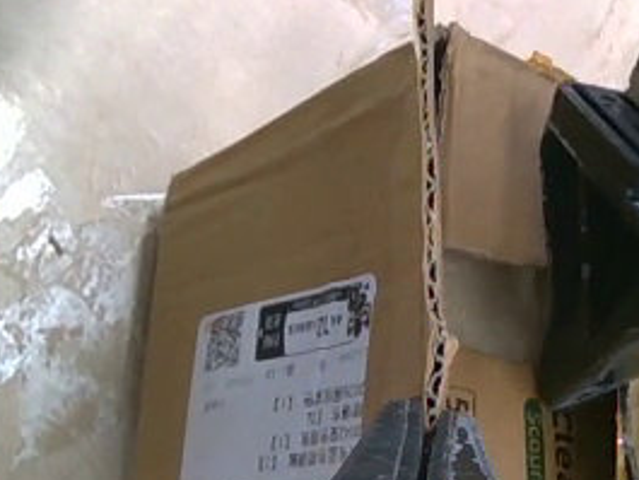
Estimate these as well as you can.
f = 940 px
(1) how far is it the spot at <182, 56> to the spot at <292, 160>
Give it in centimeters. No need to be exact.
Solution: 16 cm
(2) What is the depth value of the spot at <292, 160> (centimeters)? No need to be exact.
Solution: 23 cm
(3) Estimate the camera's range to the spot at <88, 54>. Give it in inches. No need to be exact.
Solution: 14 in
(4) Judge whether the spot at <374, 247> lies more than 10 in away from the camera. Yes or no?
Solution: No
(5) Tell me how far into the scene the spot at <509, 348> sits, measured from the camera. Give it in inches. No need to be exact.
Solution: 10 in
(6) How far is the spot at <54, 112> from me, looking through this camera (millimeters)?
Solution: 340 mm
